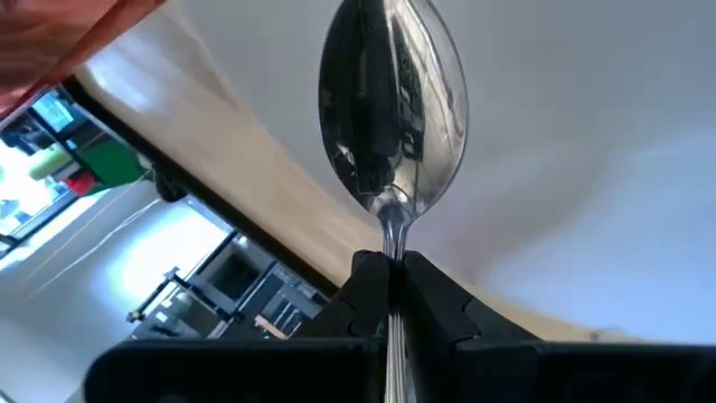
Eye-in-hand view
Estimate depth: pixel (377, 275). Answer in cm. About 8.5 centimetres
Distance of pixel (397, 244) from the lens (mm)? About 98 millimetres
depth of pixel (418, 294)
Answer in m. About 0.077 metres
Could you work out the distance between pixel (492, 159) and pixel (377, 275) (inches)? About 3.5 inches
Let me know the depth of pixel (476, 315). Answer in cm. About 6.7 centimetres
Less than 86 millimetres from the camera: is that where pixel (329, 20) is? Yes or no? No
